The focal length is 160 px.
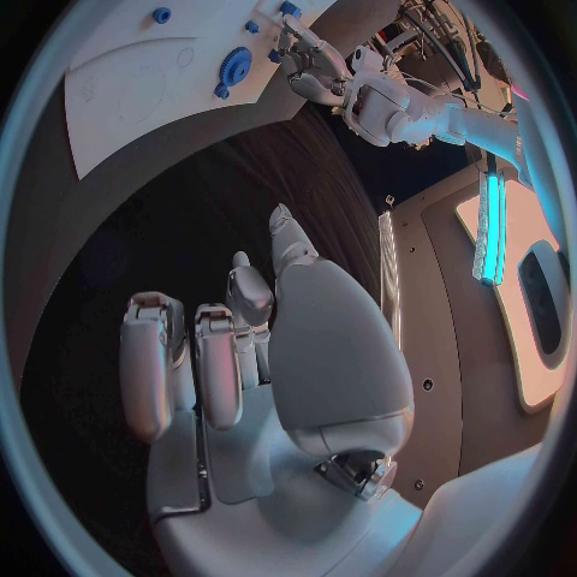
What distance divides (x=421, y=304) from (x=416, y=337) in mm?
312

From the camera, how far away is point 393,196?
7.860 ft

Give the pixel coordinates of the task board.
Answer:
[134, 90]

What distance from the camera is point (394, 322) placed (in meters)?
1.503

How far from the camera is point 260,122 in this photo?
0.431m

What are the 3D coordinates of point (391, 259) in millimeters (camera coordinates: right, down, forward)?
(1521, -330, 1985)

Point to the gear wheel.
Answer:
(235, 66)

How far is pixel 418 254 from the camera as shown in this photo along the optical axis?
1.658 metres

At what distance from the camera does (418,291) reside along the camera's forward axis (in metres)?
1.451

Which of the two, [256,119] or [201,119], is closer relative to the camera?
[201,119]

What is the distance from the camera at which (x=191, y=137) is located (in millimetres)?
241

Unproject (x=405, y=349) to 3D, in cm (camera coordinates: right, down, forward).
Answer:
(120.7, 48.4, 129.4)

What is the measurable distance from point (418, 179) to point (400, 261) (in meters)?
1.423

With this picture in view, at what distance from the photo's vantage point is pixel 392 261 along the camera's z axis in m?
1.945

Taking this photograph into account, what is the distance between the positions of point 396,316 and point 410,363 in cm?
47.2

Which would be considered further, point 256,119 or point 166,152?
point 256,119

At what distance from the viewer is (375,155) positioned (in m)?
2.110

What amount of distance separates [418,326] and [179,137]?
196.8 centimetres
